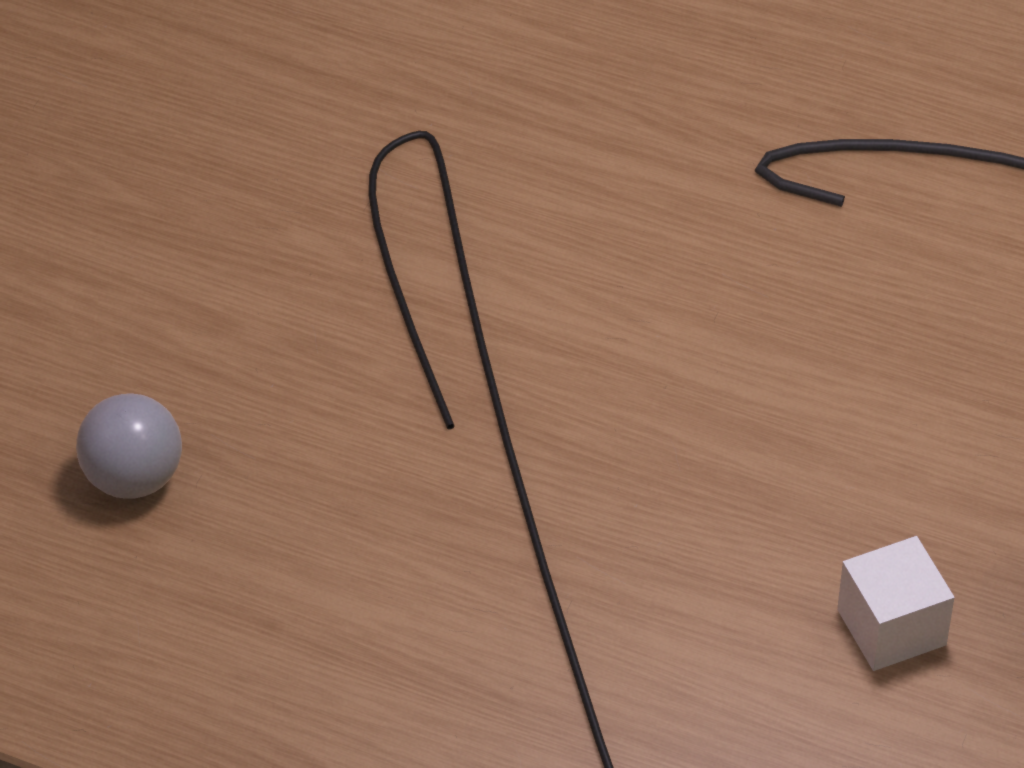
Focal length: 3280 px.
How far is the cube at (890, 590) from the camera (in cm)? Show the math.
Real size ≈ 4.4 cm
Edges: (876, 550), (914, 656)
Apparent size = sqrt((914 - 876)^2 + (656 - 550)^2) = 113 px
Distance = focal length * real size / apparent size = 3280 * 4.4 / 113 = 127.7 cm
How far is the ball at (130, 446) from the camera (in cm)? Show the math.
Real size ≈ 4.2 cm
Edges: (76, 446), (181, 446)
Apparent size = 181 - 76 = 105 px
Distance = focal length * real size / apparent size = 3280 * 4.2 / 105 = 131.2 cm
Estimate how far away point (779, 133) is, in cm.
145.9
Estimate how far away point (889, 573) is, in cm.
126.5
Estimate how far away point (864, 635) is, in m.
1.272
